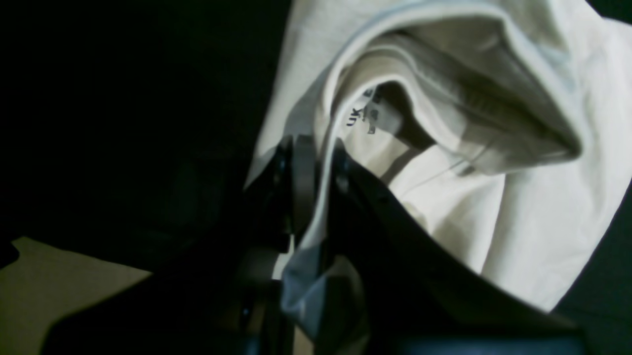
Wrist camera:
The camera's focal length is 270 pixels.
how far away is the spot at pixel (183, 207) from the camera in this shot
Approx. 17.2 cm.

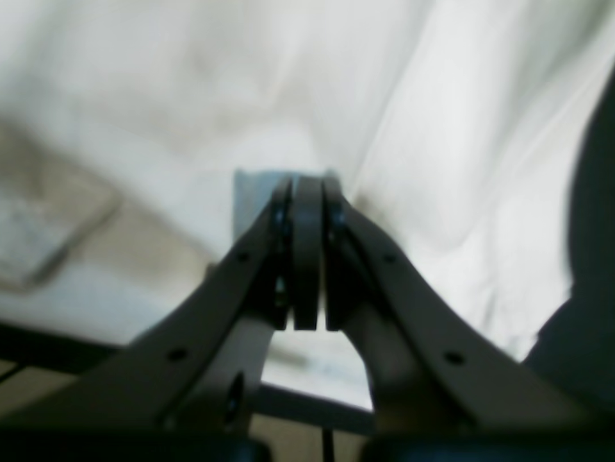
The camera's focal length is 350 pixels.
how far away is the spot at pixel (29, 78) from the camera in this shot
Approx. 12.2 cm.

